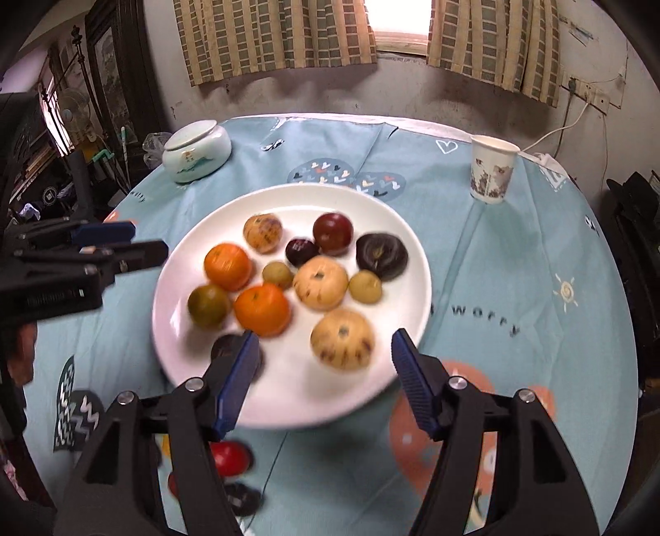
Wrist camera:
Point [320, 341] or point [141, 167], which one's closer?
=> Point [320, 341].
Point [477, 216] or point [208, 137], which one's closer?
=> Point [477, 216].
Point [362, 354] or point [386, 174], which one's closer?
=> Point [362, 354].
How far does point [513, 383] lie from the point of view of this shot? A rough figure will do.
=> ~153 mm.
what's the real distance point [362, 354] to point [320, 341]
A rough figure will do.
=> ~30 mm.
